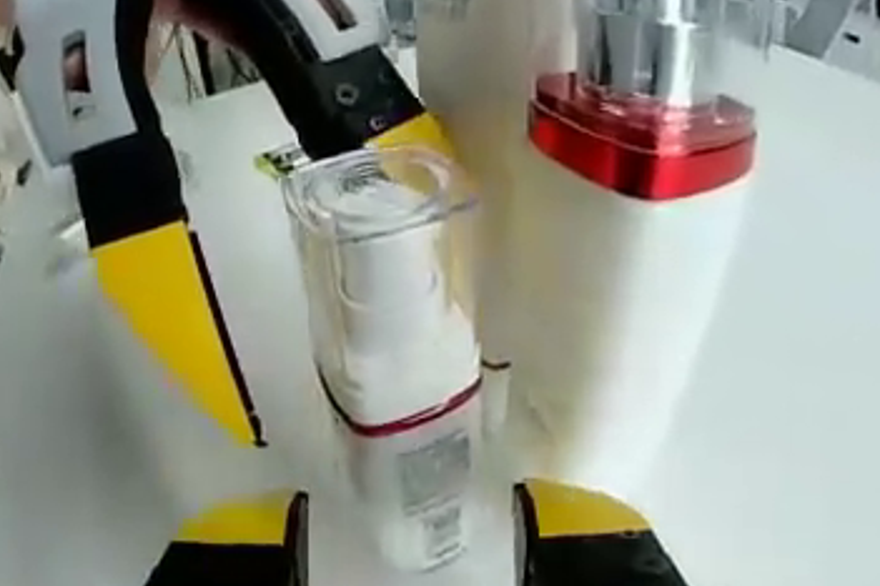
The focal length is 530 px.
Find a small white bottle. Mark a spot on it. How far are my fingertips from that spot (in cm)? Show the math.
Where the fingertips would meet: pixel (455, 475), depth ~ 12.8 cm
Small white bottle: pixel (377, 214), depth ~ 7.6 cm
Ahead = object depth - fingertip depth = 7.6 - 12.8 = -5.2 cm
Right of the fingertips ~ -1.6 cm
Down from the fingertips ~ -6.2 cm
Total distance = sqrt(ahead**2 + right**2 + down**2) = sqrt((-5.2)**2 + (-1.6)**2 + (-6.2)**2) = 8.2 cm
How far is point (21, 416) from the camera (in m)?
0.195
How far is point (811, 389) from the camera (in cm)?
17.6
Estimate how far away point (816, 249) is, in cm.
25.5
